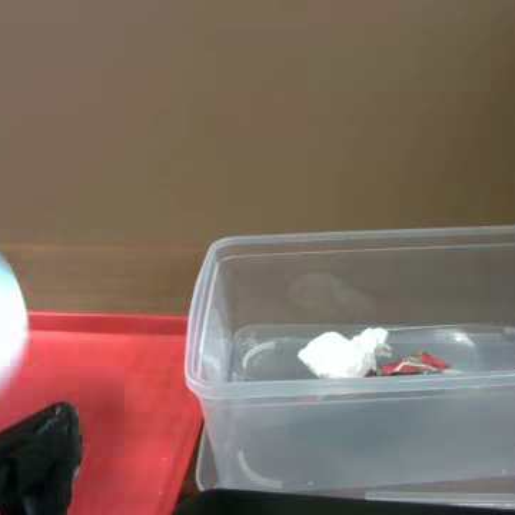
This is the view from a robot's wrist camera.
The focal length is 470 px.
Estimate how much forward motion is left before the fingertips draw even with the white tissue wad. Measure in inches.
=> 8.8 inches.
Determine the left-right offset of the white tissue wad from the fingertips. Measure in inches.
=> 1.1 inches right.
